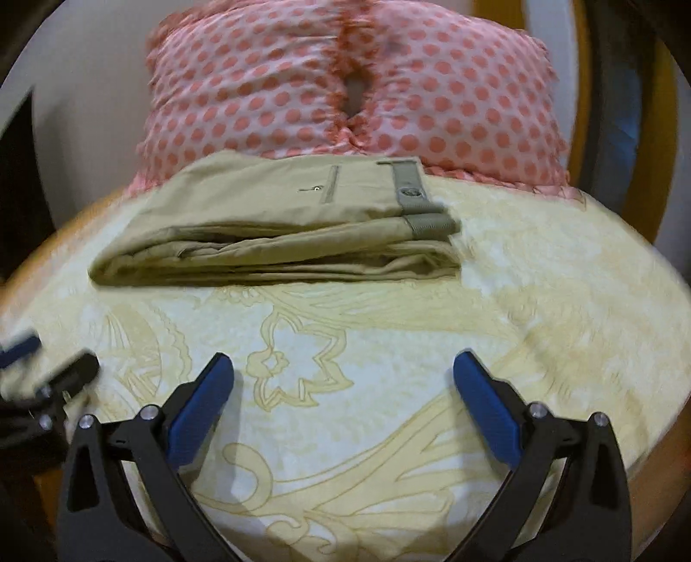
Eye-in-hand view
Distance from the surface at (495, 464) to the surface at (519, 133)? Spell it out.

forty-seven centimetres

Could you figure out which of the surface at (362, 310) and the surface at (495, 464) is farther away?

the surface at (362, 310)

Of the surface at (358, 279) and the surface at (177, 354), which sits deeper in the scene?

the surface at (358, 279)

